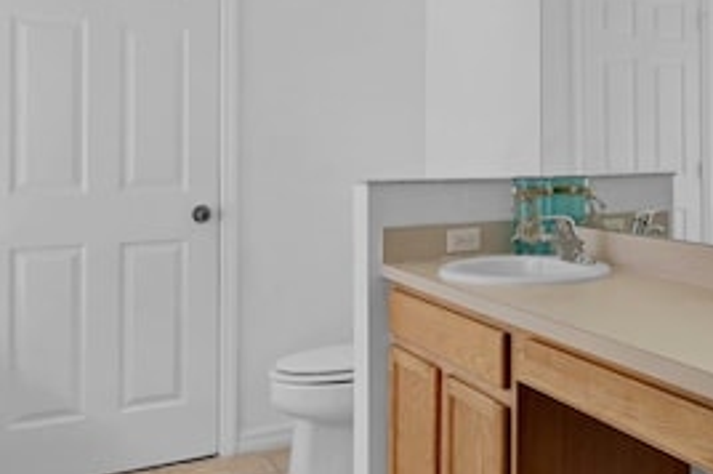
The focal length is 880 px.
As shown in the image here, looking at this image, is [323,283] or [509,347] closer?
[509,347]

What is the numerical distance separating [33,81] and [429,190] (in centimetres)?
148

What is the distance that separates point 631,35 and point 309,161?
5.30ft

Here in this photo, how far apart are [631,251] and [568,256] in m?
0.24

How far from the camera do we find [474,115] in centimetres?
342

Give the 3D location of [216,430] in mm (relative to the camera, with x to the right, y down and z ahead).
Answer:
(-490, 715, 3606)

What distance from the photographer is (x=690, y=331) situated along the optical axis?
1.60 metres

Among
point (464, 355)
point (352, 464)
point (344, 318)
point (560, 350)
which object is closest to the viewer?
point (560, 350)

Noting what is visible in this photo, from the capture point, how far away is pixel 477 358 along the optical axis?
2106 millimetres

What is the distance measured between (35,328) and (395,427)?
1408mm

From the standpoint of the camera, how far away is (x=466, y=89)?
3469 millimetres

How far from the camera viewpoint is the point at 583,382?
1.69m

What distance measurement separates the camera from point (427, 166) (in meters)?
3.81

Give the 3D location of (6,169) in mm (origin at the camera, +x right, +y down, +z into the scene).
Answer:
(-1139, -247, 3288)

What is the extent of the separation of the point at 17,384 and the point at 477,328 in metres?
1.89

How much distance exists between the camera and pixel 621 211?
2.48 metres

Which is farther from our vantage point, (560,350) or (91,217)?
(91,217)

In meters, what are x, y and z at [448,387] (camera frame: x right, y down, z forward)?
(0.24, 0.38, 2.28)

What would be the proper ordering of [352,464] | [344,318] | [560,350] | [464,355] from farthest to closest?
[344,318] → [352,464] → [464,355] → [560,350]

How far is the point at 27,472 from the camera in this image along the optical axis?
3389 mm

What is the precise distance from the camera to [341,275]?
3.73 meters

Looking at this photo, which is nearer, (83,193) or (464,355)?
(464,355)

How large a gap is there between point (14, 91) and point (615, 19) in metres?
2.06
